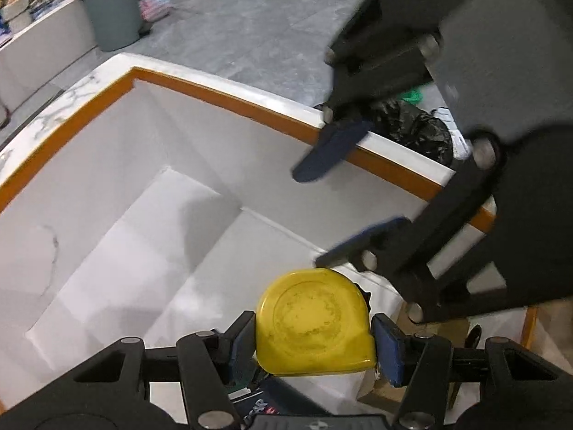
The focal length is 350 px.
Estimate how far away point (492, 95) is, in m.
0.078
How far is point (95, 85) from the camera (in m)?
0.380
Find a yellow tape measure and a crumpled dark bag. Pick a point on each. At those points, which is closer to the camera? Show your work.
Yellow tape measure: pixel (316, 327), depth ≈ 14.6 cm
Crumpled dark bag: pixel (413, 129), depth ≈ 63.1 cm
Comparison: 14.6 < 63.1
Closer to the camera: yellow tape measure
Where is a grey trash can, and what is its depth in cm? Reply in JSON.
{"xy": [112, 10], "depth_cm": 104.6}
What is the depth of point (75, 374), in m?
0.065
